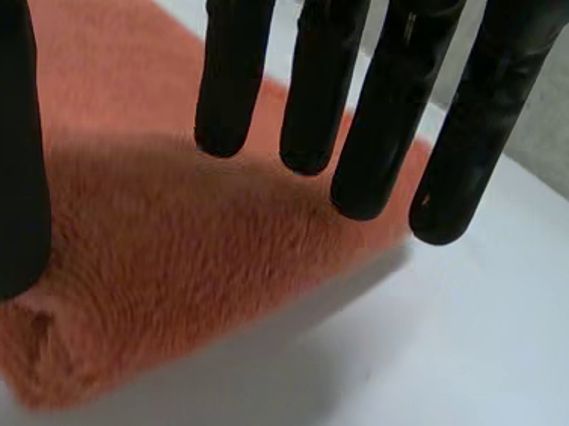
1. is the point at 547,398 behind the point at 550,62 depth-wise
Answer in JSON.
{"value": false}
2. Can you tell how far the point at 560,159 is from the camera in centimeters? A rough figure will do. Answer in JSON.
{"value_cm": 64}
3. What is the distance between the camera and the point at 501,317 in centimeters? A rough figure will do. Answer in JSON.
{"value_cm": 36}
